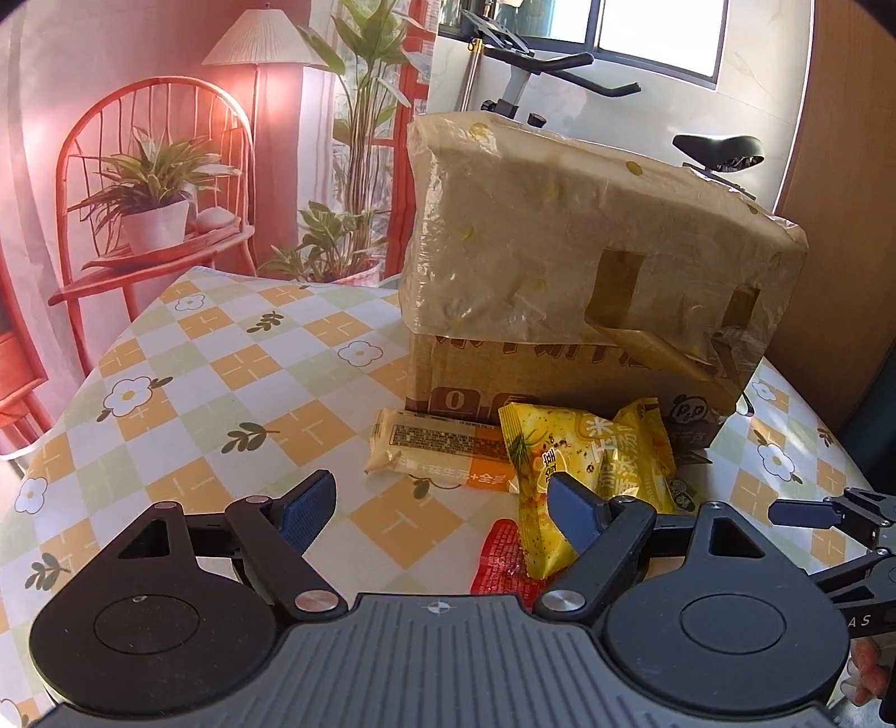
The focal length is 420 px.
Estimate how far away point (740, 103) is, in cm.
76.9
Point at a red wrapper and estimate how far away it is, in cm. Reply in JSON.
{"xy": [504, 560], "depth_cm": 23.6}
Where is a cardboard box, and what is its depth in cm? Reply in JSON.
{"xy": [560, 269], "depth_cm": 23.5}
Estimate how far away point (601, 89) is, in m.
0.999
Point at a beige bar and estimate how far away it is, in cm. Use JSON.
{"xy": [436, 448], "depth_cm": 28.2}
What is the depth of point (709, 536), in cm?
7.1
